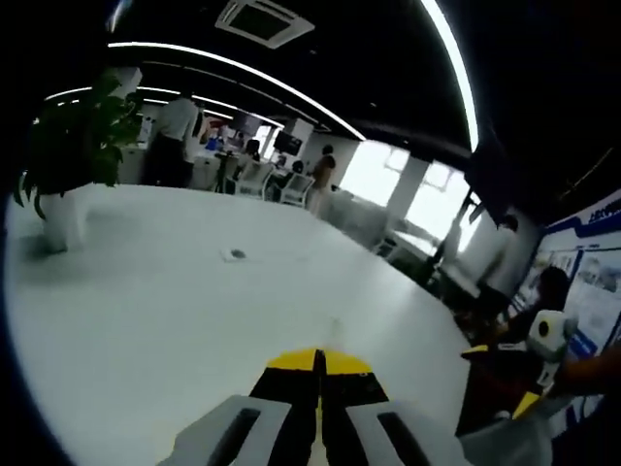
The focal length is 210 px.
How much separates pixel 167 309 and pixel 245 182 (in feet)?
8.207

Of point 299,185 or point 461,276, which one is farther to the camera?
point 299,185

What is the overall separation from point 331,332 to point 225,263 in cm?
26.5

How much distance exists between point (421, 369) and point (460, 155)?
15.200ft

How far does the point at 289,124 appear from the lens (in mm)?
5345

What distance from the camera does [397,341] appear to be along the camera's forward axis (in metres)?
0.406

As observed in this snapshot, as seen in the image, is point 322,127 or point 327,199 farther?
point 322,127

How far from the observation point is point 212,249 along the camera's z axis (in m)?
0.446

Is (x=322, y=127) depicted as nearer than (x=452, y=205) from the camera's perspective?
No

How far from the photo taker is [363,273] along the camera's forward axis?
0.698 m

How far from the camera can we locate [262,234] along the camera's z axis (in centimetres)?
64.7

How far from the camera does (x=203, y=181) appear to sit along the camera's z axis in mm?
2451

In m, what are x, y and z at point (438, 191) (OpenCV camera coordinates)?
(2.672, -1.398, 4.004)

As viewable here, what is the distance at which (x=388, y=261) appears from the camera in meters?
2.285

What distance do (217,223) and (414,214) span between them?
4.613 metres

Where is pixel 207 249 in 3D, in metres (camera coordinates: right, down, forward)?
(-0.269, -0.009, 0.434)

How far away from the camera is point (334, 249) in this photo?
2.619 ft
